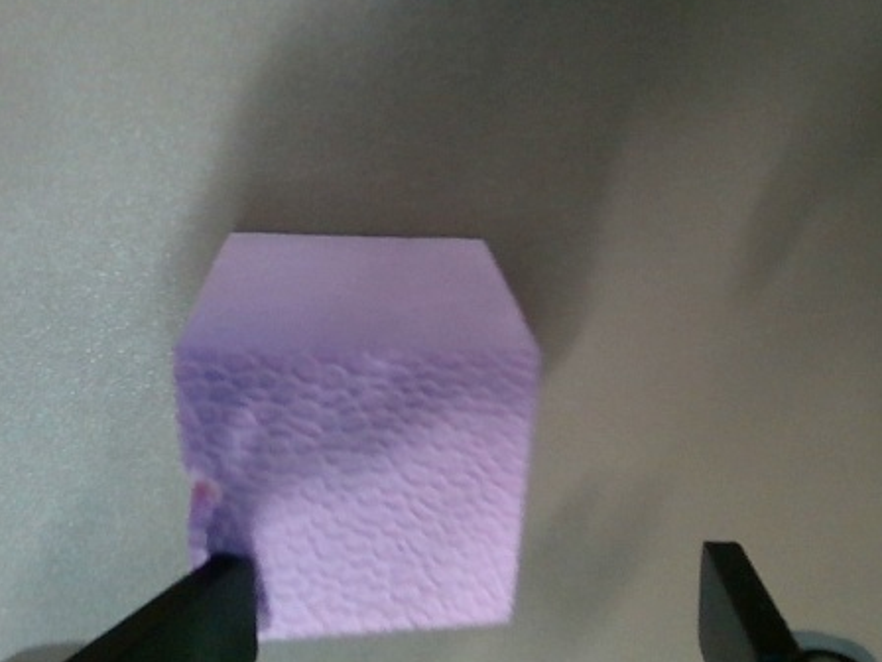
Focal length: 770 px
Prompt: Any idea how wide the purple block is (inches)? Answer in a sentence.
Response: I'd say 2.3 in.

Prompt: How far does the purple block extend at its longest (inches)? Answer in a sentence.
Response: It's 3.2 in long.

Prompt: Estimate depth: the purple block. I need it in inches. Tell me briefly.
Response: Roughly 4.9 in from the viewpoint.

